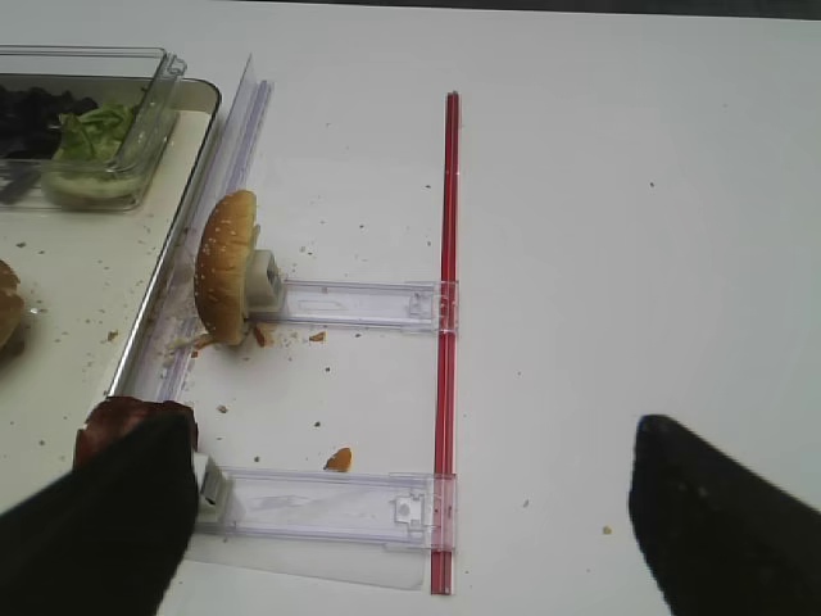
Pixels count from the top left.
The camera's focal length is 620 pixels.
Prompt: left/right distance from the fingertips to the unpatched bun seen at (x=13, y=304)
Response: Left: 23.1 cm.

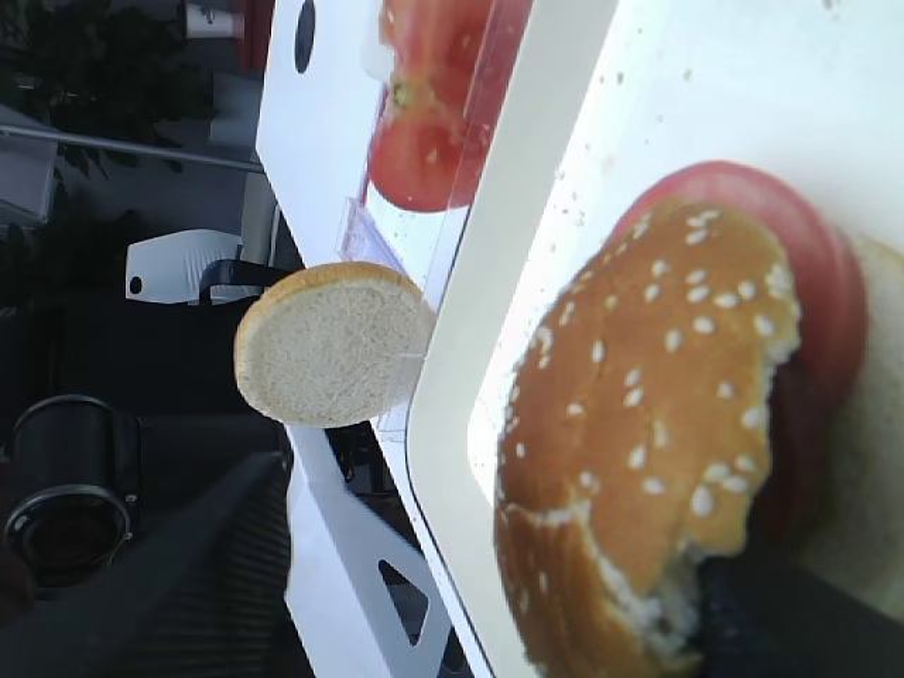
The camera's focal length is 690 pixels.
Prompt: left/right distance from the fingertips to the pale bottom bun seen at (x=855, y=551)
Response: Right: 7.2 cm.

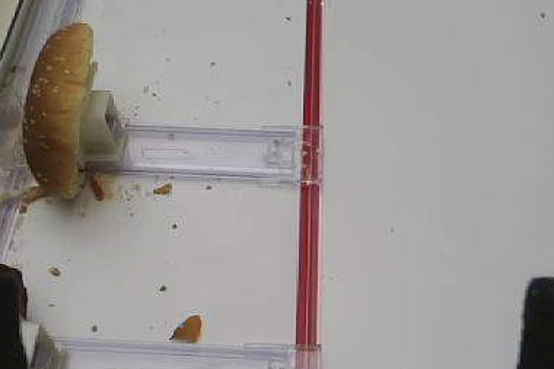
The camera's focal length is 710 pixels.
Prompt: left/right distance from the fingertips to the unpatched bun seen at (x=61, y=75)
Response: Left: 9.9 cm.

